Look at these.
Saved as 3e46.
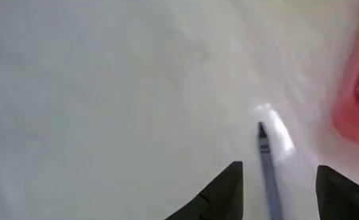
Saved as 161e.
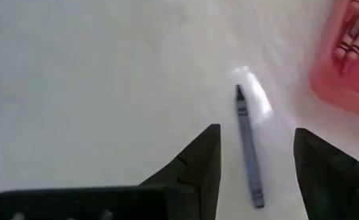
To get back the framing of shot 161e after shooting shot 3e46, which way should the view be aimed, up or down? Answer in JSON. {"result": "down"}
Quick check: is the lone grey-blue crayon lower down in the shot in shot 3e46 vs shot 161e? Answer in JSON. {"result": "yes"}
